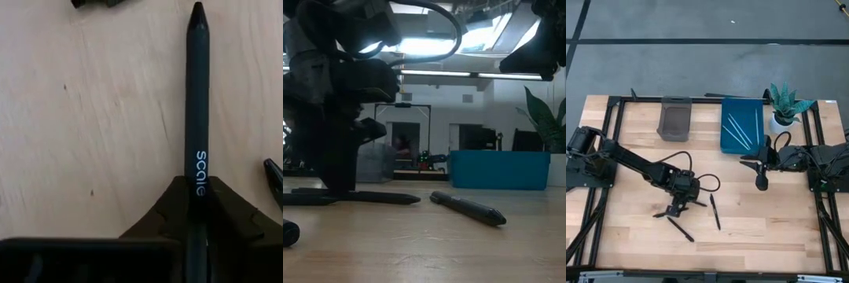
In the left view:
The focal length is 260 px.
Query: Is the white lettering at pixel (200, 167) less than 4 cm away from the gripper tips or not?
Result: yes
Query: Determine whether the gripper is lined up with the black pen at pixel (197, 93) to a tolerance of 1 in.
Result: no
